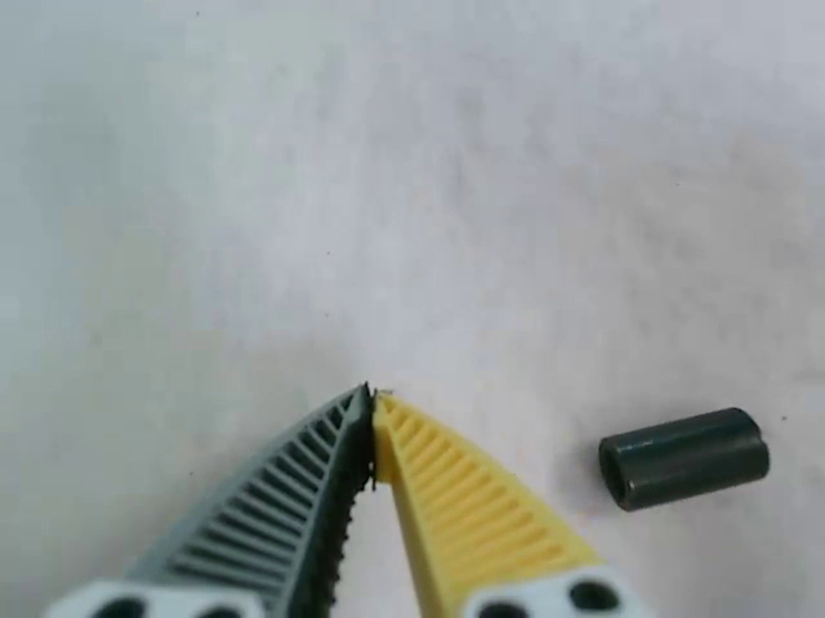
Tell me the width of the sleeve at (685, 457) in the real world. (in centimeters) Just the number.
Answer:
1.7
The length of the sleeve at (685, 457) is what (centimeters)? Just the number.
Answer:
3.7
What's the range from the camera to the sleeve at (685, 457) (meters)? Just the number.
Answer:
0.135
